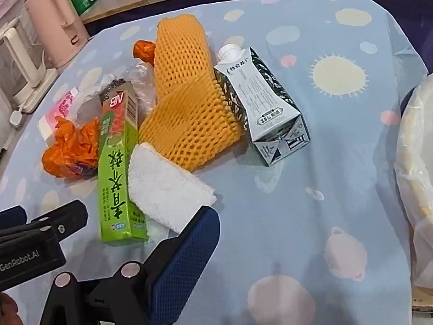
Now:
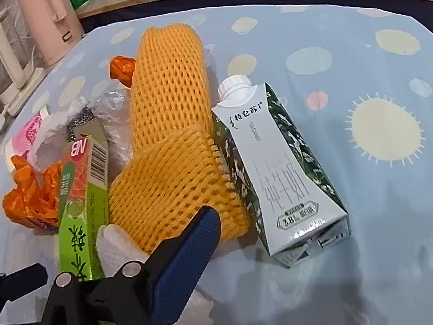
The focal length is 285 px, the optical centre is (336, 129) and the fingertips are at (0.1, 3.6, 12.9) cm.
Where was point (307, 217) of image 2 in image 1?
[275, 116]
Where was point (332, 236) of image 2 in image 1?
[295, 136]
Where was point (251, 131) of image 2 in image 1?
[241, 75]
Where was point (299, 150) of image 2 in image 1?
[272, 82]
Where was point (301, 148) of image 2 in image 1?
[273, 81]
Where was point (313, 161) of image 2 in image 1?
[280, 87]
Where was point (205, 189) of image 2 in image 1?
[211, 110]
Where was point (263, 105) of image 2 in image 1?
[249, 59]
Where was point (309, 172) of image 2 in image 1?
[277, 93]
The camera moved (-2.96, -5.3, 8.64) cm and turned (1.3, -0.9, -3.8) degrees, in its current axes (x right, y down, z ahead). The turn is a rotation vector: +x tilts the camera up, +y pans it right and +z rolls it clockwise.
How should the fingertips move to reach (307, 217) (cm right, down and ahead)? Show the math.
Same point in image 1: (275, 116)
Lens distortion: small
With the camera's turn undone = (275, 116) rotated by (-1.3, 0.9, 3.8) degrees = (280, 119)
Parallax in y = 119 − 217 = -98 px
Pixels from centre = 119 − 129 = -10 px
Depth = (focal length × move down − pixels from centre × move ahead) ÷ parallax = (285 × (-5.3) − (-10) × 8.64) ÷ (-98) = (-1510.5 − (-86.4)) ÷ (-98) = -1424.1 ÷ (-98) = 14.5 cm
Right of the camera = (x − centre x) × depth ÷ focal length = (307 − 336) × 14.5 ÷ 285 = -1.5 cm
Down from the camera = (y − centre y) × depth ÷ focal length = (217 − 129) × 14.5 ÷ 285 = 4.5 cm
From the fingertips = (right, down, depth) − fingertips = (-1.5, 4.5, 14.5) − (0.1, 3.6, 12.9) = (-1.6, 0.9, 1.6) cm
Between the fingers? maybe
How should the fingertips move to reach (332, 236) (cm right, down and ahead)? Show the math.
Same point in image 1: (295, 136)
Lens distortion: small
With the camera's turn undone = (295, 136) rotated by (-1.3, 0.9, 3.8) degrees = (299, 140)
Parallax in y = 140 − 236 = -96 px
Pixels from centre = 140 − 129 = 11 px
Depth = (focal length × move down − pixels from centre × move ahead) ÷ parallax = (285 × (-5.3) − 11 × 8.64) ÷ (-96) = (-1510.5 − 95.04) ÷ (-96) = -1605.54 ÷ (-96) = 16.7 cm
Right of the camera ≈ -0.3 cm
Down from the camera ≈ 6.6 cm
From the fingertips = (right, down, depth) − fingertips = (-0.3, 6.6, 16.7) − (0.1, 3.6, 12.9) = (-0.4, 3.0, 3.8) cm
Between the fingers? no
